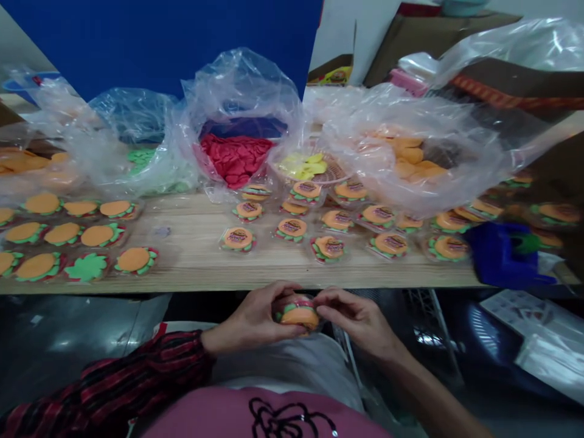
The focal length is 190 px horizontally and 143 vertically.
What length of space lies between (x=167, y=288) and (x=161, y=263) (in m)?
0.066

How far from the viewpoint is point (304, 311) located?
0.270m

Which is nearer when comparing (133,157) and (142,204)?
(142,204)

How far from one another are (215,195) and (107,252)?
0.906 feet

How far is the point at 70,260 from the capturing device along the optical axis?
301mm

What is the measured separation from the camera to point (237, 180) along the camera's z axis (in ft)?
1.583

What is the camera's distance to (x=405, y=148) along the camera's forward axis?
578 mm

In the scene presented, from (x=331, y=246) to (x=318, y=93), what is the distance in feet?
2.844

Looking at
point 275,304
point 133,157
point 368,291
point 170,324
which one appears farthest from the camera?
point 368,291

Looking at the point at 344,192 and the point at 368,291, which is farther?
the point at 368,291

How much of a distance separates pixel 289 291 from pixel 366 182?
33.3cm

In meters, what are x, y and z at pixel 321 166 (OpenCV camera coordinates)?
(0.078, -0.199, 0.573)

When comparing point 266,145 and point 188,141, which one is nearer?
point 188,141

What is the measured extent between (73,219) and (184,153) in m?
0.323

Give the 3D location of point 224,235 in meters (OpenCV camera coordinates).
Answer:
(-0.138, 0.045, 0.368)

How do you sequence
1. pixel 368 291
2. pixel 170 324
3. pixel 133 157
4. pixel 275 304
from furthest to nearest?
pixel 368 291 → pixel 133 157 → pixel 170 324 → pixel 275 304

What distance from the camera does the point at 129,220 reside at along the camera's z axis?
381 mm

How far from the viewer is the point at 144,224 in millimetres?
389

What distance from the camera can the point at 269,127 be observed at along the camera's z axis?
52.3cm

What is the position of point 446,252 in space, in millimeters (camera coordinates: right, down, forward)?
(286, 84, 424)

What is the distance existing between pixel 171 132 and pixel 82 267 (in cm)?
39.9

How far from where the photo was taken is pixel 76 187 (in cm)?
38.5

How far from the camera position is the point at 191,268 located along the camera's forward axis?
35.0 centimetres
